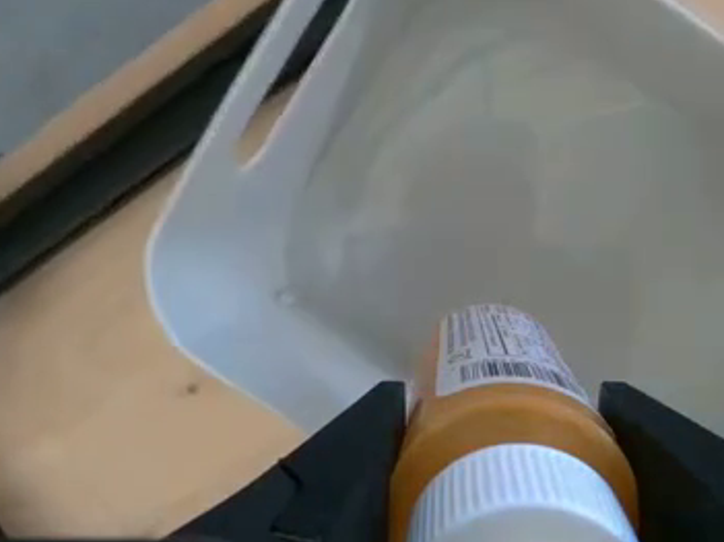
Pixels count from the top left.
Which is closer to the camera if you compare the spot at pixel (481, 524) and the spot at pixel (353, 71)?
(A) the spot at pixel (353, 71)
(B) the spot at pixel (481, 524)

B

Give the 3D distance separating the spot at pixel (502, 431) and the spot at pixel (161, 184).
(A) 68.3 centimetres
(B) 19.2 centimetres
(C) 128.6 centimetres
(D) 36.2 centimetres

B

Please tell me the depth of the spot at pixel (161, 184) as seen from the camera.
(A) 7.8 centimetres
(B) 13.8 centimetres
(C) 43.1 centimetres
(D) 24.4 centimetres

D

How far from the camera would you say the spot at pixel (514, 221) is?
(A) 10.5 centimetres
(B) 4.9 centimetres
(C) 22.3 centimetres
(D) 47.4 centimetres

C

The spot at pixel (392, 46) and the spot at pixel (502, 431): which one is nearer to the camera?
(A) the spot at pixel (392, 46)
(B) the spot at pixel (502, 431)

B

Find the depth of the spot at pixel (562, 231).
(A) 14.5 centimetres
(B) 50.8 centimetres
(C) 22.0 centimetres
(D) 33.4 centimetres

C

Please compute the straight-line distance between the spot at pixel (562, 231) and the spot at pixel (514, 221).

1.6 centimetres

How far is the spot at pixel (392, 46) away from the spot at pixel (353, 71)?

2.2 centimetres

